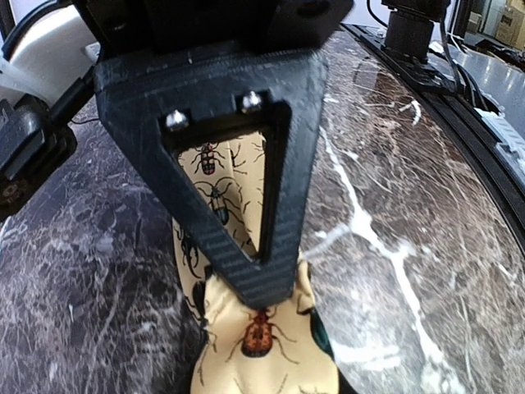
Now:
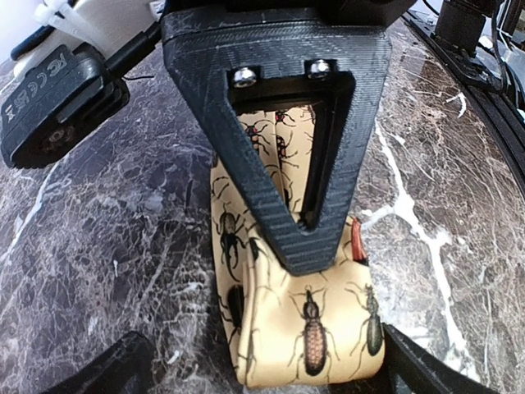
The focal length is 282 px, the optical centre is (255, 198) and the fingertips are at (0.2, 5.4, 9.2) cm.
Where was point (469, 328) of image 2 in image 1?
[445, 339]
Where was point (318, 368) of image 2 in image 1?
out of view
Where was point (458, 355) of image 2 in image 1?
[437, 368]
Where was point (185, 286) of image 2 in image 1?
[139, 326]
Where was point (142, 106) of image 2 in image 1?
[93, 147]
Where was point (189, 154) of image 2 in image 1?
[138, 193]
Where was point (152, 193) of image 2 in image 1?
[103, 235]
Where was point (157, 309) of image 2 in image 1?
[113, 352]
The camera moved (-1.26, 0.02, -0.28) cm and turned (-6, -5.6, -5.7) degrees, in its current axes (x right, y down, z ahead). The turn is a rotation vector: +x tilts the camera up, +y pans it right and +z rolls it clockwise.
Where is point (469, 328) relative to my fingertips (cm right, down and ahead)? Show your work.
Same point in image 1: (445, 339)
Lens distortion: too large to triangulate
Depth by eye ≈ 9.5 cm
Right of the camera ≈ 10.0 cm
Down from the camera ≈ 6.1 cm
From the fingertips = (right, down, depth) − fingertips = (10.0, 6.1, 9.5) − (0.2, 5.4, 9.2) = (9.8, 0.7, 0.3) cm
Would closing now pinch that exact spot? no
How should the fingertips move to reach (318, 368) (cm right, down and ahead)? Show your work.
Same point in image 1: out of view, so can't triangulate
Depth by eye ≈ 7.3 cm
Right of the camera ≈ 1.9 cm
Down from the camera ≈ 5.1 cm
From the fingertips = (right, down, depth) − fingertips = (1.9, 5.1, 7.3) − (0.2, 5.4, 9.2) = (1.7, -0.3, -1.9) cm
Would closing now pinch that exact spot? maybe
